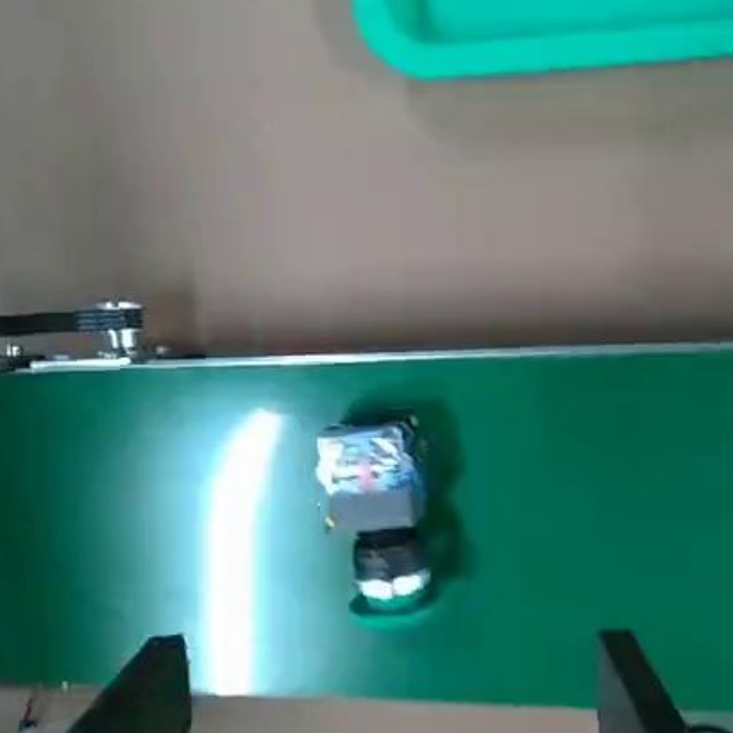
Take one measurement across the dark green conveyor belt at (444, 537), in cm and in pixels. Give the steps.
True size ≈ 14.7 cm
Opposite edges: (444, 358), (444, 699)
Size in pixels = 699 - 358 = 341 px
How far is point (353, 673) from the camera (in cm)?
30.1
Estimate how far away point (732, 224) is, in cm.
31.7
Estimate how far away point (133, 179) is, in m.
0.358
